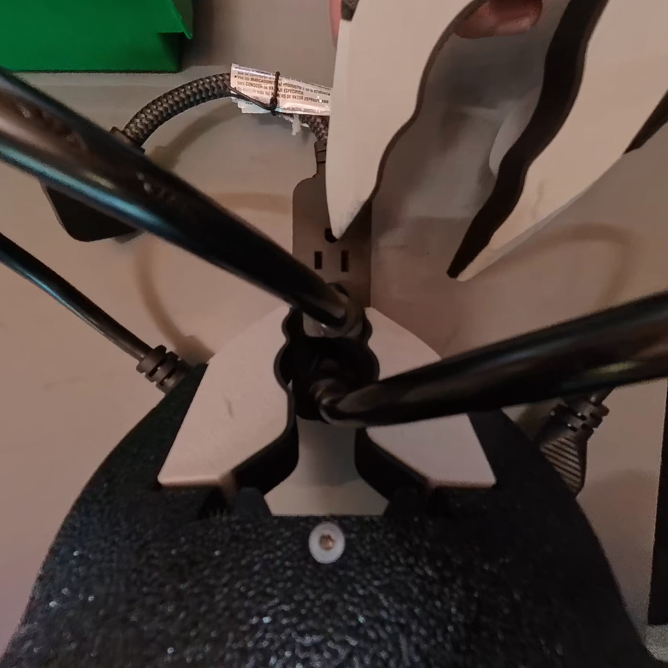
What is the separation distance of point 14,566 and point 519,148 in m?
0.319

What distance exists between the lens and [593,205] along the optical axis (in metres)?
0.168

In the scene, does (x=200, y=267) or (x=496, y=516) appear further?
(x=200, y=267)

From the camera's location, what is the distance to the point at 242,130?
165 mm

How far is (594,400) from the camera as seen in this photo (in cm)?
13.7

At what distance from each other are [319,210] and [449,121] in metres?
0.093

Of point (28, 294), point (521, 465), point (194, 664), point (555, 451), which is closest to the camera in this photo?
point (194, 664)

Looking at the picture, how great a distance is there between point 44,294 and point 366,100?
0.639 ft

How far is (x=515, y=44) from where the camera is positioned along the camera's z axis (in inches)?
6.47

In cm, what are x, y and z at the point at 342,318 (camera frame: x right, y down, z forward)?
(0.2, -0.4, 8.3)

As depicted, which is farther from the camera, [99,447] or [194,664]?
[99,447]

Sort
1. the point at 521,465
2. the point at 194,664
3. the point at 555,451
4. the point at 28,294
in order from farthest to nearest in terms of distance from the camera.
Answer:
1. the point at 28,294
2. the point at 555,451
3. the point at 521,465
4. the point at 194,664

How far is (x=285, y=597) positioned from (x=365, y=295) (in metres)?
0.120

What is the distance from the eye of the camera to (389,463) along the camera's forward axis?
68 millimetres

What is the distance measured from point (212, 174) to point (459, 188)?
136 mm

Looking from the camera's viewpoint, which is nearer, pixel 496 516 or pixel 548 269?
pixel 496 516

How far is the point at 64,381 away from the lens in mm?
168

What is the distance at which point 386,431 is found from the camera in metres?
0.072

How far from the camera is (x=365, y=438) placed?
2.81 inches

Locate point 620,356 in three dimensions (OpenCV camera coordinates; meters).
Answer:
(0.032, 0.002, 0.034)

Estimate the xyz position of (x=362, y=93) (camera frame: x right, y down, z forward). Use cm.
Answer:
(0.7, -6.4, 8.0)

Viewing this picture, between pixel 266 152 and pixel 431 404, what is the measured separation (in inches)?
6.68

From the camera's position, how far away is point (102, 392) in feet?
0.554
